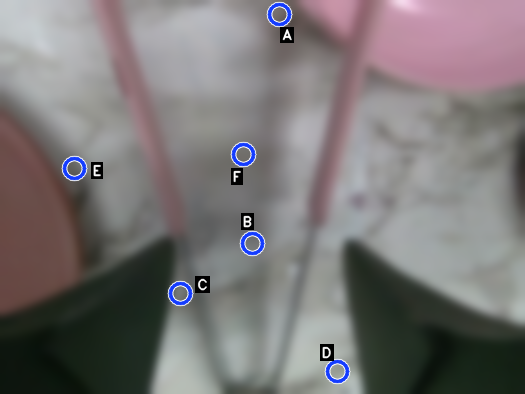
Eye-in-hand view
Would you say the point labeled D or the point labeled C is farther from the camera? the point labeled D
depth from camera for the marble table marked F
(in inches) 6.7 inches
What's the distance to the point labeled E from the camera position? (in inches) 6.2 inches
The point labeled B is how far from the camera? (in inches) 7.3 inches
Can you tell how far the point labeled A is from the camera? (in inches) 6.1 inches
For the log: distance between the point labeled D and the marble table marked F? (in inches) 5.4 inches
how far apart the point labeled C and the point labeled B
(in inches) 1.6 inches
